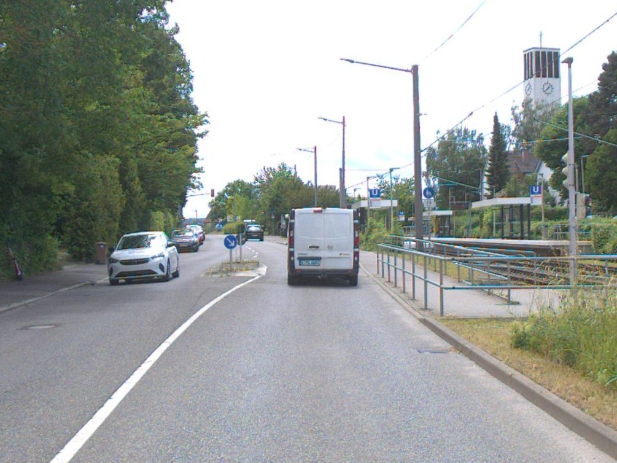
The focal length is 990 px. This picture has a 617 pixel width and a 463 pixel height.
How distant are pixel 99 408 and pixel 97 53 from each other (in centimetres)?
1832

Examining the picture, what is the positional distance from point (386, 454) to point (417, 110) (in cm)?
4219

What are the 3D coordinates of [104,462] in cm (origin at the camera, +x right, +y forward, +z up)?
(-134, 651, -145)

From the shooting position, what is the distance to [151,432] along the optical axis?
7327 millimetres

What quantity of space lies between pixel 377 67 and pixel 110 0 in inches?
992

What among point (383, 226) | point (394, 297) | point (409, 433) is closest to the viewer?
point (409, 433)

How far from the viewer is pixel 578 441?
286 inches

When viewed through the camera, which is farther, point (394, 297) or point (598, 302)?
point (394, 297)

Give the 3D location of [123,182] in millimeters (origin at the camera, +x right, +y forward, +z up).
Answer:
(-10981, 58921, 2752)

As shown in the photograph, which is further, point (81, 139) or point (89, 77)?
point (81, 139)

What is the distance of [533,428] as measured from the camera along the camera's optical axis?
7706 mm

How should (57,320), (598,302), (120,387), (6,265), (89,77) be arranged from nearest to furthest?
(120,387)
(598,302)
(57,320)
(89,77)
(6,265)

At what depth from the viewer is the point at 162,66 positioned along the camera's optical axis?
1887 inches

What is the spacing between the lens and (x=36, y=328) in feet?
51.2

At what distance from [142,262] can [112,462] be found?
888 inches

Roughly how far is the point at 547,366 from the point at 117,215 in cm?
4261

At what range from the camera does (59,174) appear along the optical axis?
3339cm

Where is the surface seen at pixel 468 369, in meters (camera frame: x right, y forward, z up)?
(1.72, 10.68, -1.42)

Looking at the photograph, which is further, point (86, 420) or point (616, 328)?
point (616, 328)

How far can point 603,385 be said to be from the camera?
858 centimetres

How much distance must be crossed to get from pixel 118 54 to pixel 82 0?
3609 mm

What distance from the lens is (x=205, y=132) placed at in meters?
68.9

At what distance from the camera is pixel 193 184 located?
223 feet
